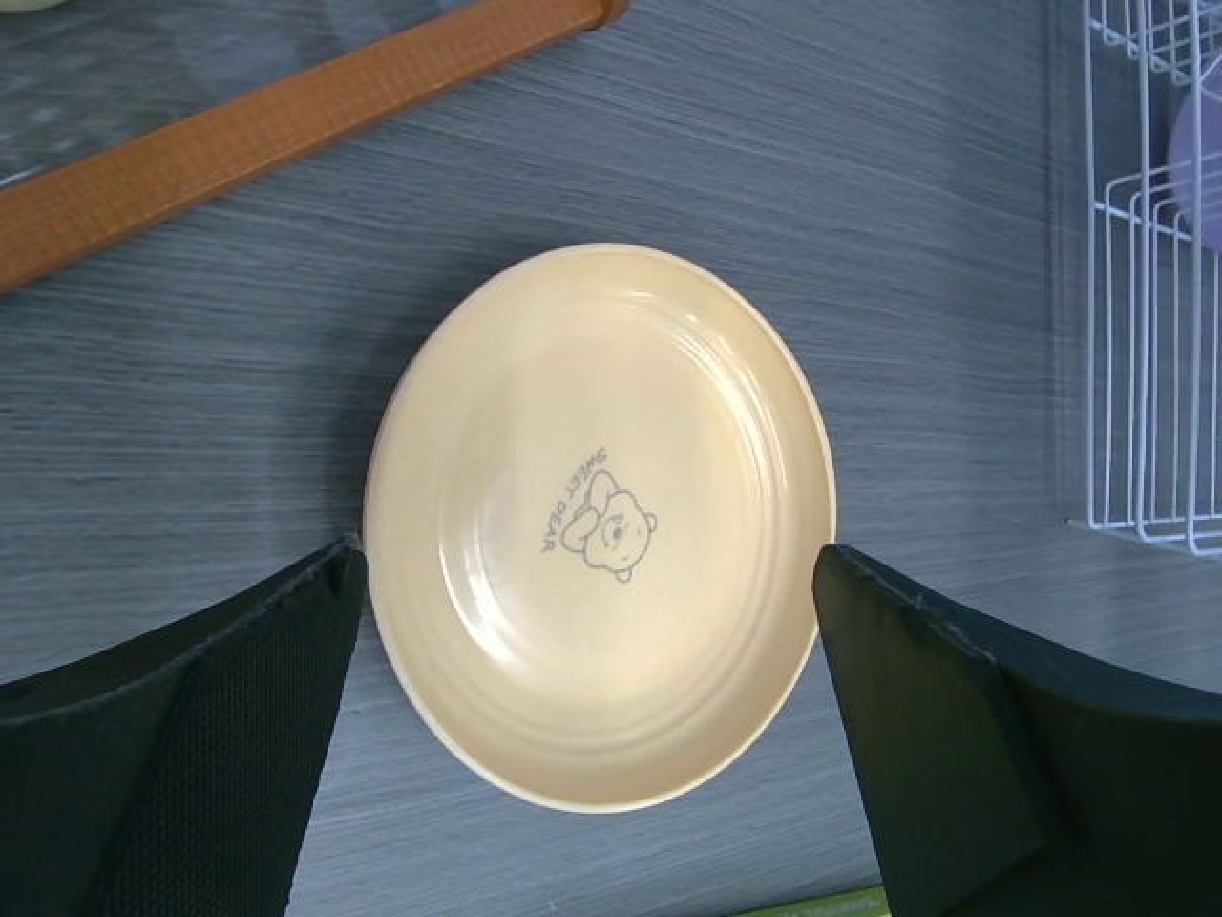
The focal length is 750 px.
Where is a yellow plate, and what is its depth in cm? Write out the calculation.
Location: (600, 497)
Endpoints: (549, 804), (645, 249)
Apparent span = √((645 − 549)² + (804 − 249)²) = 563 px
Real span ≈ 19.2 cm
Distance from the camera = focal length × real span / apparent span = 750 × 19.2 / 563 = 25.6 cm
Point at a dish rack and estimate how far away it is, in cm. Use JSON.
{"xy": [1156, 281], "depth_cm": 51.6}
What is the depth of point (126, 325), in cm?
21.8
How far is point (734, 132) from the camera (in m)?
0.33
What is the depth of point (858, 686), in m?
0.13
